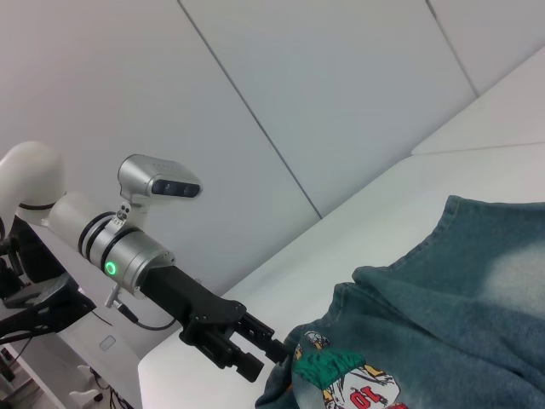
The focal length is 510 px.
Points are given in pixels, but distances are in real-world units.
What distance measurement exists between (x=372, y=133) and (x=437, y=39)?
0.21m

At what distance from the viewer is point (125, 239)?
53.7 centimetres

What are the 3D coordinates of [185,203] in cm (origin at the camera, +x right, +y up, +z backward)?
(-15.2, 0.5, -85.8)

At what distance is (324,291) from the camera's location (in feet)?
2.10

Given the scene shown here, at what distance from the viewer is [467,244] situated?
0.52 m

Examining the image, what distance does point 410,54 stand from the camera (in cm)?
95.8

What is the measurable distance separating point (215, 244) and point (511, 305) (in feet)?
1.82

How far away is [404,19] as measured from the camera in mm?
946

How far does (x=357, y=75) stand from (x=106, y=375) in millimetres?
1179

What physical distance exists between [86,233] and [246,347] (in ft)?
0.77

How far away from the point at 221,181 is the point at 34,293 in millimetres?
1219

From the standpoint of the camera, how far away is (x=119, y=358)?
1583 millimetres

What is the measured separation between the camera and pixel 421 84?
3.184 feet

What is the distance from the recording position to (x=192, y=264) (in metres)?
0.87

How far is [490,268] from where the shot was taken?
466mm

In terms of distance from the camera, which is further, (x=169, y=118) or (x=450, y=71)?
(x=450, y=71)

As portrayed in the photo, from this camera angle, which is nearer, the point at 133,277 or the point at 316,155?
the point at 133,277

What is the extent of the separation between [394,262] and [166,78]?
1.556 feet

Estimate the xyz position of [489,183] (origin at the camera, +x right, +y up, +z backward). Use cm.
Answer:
(25.9, 2.8, -63.5)

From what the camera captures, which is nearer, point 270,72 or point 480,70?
point 270,72

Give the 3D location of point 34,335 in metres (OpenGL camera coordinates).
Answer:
(-0.702, -0.375, -1.511)

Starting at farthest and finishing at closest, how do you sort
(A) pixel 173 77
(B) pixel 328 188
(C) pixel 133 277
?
1. (B) pixel 328 188
2. (A) pixel 173 77
3. (C) pixel 133 277

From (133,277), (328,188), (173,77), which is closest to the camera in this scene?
(133,277)
